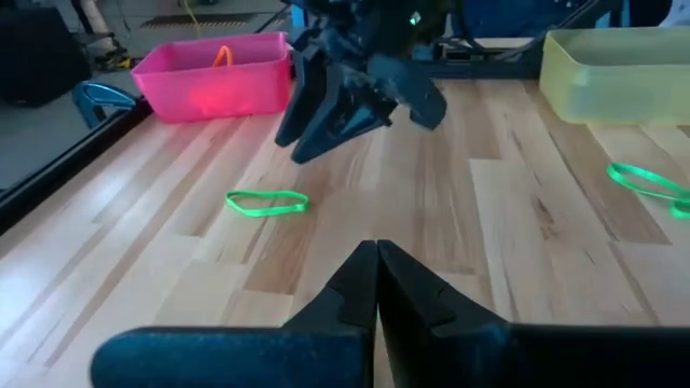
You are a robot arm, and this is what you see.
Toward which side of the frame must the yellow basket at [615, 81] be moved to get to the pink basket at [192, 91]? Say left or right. left
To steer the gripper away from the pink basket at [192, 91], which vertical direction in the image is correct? down
